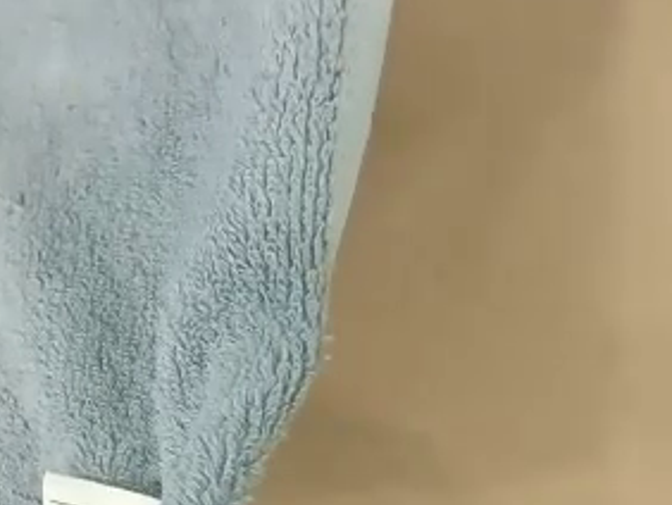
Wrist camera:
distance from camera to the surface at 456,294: 22.6 centimetres
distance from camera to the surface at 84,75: 21.4 centimetres
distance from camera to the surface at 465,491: 23.6 centimetres
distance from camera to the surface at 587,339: 22.7 centimetres
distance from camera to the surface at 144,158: 21.5 centimetres
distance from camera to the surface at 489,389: 23.1 centimetres
